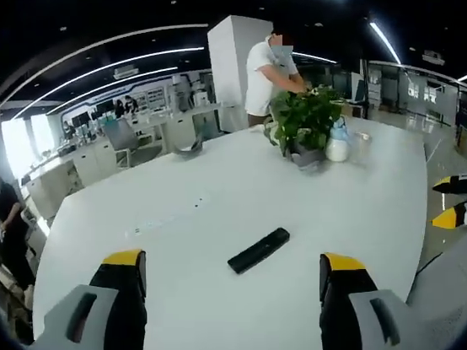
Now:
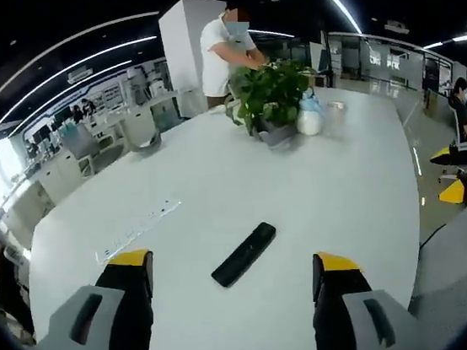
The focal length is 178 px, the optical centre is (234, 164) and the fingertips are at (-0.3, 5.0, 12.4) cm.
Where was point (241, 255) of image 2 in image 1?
[256, 249]
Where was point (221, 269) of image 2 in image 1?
[237, 258]
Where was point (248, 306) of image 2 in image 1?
[254, 293]
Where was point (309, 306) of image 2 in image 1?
[316, 306]
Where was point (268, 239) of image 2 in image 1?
[282, 241]
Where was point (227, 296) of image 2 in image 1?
[238, 283]
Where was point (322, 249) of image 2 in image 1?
[330, 252]
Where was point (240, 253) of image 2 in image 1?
[256, 248]
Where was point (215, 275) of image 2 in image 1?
[231, 262]
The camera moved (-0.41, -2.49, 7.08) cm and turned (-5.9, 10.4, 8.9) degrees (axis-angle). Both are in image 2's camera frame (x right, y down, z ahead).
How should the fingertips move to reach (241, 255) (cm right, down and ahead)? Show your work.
In image 1: (256, 249)
Lens distortion: small
With the camera's turn undone = (256, 249) rotated by (5.9, -10.4, -8.9) degrees = (234, 225)
Parallax in y = 225 - 255 = -30 px
Pixels from centre = 225 - 164 = 61 px
Depth = (focal length * move down - pixels from centre * move ahead) / parallax = (178 * (-2.49) - 61 * 7.08) / (-30) = (-443.22 - 431.88) / (-30) = -875.1 / (-30) = 29.2 cm
Right of the camera ~ 1.2 cm
Down from the camera ~ 16.3 cm
From the fingertips = (right, down, depth) - fingertips = (1.2, 16.3, 29.2) - (-0.3, 5.0, 12.4) = (1.5, 11.3, 16.8) cm
Between the fingers? no
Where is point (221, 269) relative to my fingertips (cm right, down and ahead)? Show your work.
In image 1: (237, 258)
Lens distortion: too large to triangulate
Estimated depth ~ 27.5 cm
Right of the camera ~ -2.3 cm
Down from the camera ~ 18.4 cm
From the fingertips = (right, down, depth) - fingertips = (-2.3, 18.4, 27.5) - (-0.3, 5.0, 12.4) = (-2.0, 13.4, 15.1) cm
Between the fingers? no
